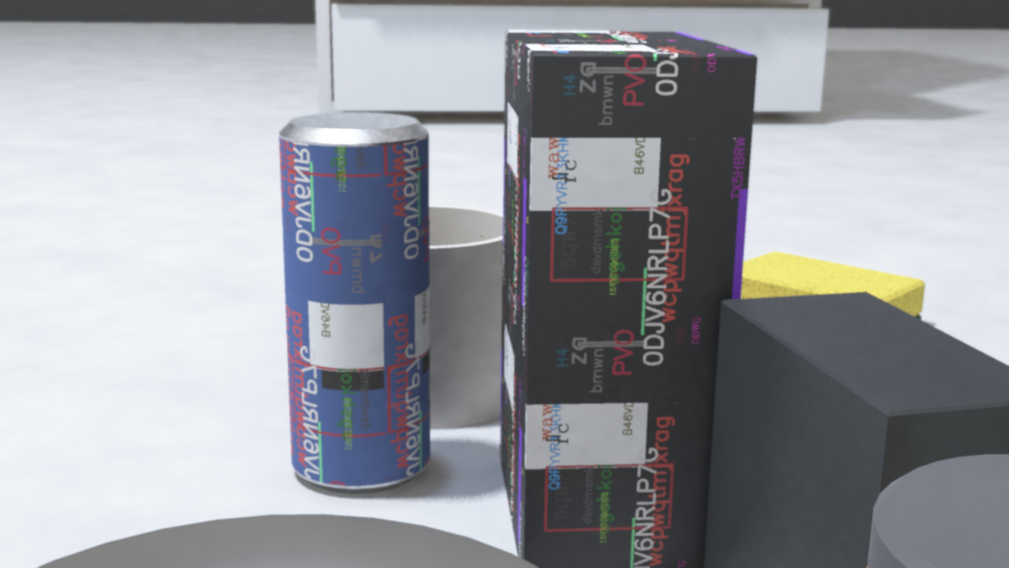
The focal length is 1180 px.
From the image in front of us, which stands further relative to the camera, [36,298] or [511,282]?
[36,298]

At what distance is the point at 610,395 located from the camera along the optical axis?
0.355 meters

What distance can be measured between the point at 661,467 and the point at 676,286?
0.189 ft

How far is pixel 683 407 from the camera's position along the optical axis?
0.358 metres

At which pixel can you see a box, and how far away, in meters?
(617,287), 0.346 meters

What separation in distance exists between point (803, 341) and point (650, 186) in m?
0.066

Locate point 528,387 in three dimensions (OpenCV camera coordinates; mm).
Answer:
(7, 31, 353)

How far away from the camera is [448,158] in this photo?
1.141 m

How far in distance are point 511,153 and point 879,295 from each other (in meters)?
0.285

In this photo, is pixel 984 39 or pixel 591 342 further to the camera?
pixel 984 39

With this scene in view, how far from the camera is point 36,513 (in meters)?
0.416

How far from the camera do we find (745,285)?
0.643 metres

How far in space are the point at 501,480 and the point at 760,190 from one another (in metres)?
0.621

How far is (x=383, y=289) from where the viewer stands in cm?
41.2

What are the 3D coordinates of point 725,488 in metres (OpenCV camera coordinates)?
(0.064, 0.060, 0.344)

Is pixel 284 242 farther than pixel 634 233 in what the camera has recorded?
Yes

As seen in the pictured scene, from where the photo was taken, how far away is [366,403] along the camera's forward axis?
16.58 inches

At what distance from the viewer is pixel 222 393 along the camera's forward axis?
531 millimetres
